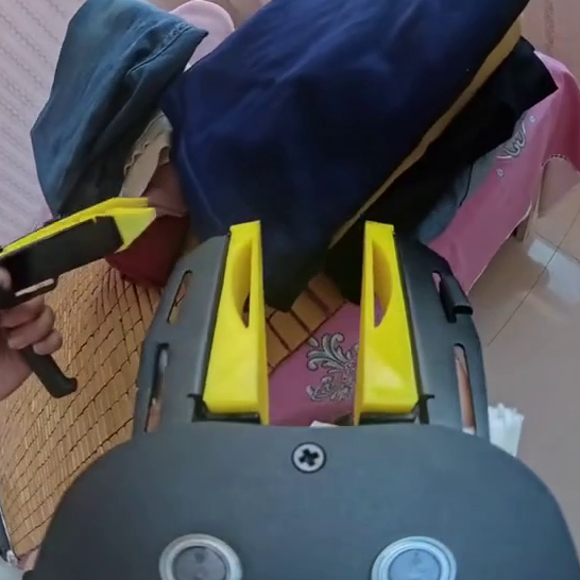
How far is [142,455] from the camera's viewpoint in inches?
2.05

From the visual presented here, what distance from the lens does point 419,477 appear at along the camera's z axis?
1.83 inches

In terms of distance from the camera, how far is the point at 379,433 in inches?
2.09

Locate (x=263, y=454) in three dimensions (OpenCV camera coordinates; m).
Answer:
(-0.005, 0.031, 0.052)

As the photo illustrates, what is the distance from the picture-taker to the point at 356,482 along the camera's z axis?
0.048 metres

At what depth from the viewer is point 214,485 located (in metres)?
0.048

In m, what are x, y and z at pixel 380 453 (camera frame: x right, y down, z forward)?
(0.016, 0.031, 0.051)

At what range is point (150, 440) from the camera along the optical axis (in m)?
0.054

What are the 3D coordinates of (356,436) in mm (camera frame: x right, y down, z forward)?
(12, 28, 53)

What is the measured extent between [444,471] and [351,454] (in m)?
0.018

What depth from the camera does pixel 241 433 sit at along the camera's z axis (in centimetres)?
5.5

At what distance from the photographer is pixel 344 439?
5.3 centimetres

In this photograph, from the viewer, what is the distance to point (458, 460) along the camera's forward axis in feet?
0.156
